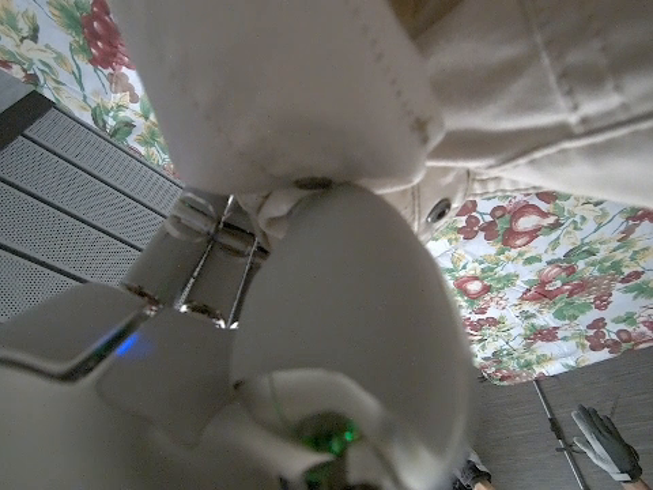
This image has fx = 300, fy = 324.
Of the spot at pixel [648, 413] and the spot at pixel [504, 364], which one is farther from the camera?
the spot at pixel [648, 413]
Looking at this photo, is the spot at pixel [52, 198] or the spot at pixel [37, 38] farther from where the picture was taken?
the spot at pixel [52, 198]
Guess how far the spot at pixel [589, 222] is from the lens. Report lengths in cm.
approx. 60.5 centimetres
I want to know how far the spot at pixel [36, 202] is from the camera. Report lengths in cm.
approx. 91.2 centimetres
